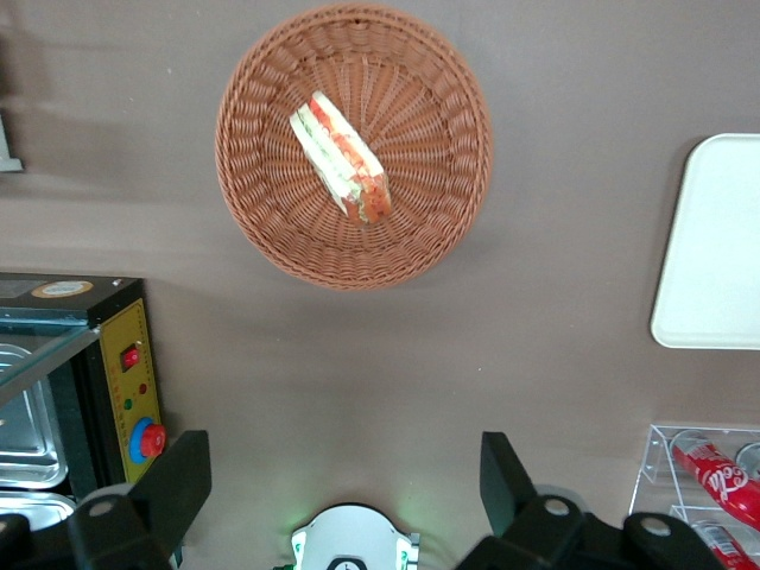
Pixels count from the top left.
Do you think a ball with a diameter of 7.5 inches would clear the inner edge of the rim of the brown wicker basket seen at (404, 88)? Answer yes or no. yes
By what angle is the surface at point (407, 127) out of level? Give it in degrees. 2°
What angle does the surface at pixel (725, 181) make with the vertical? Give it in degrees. 90°
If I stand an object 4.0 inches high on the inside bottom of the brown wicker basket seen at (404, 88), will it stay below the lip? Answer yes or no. no
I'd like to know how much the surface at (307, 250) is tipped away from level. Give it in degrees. 58°
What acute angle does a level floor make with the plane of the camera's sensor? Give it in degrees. 19°
